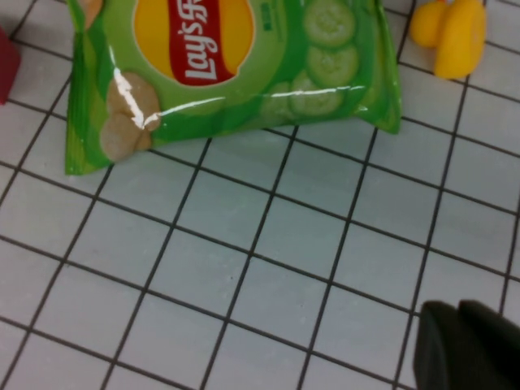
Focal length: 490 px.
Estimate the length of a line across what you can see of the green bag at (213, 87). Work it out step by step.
Real size: about 19.4 cm
Edges: (71, 87), (398, 87)
Apparent size = 398 - 71 = 327 px
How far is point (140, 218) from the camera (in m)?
0.29
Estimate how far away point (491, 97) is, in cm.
33.1
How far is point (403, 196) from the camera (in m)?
0.30
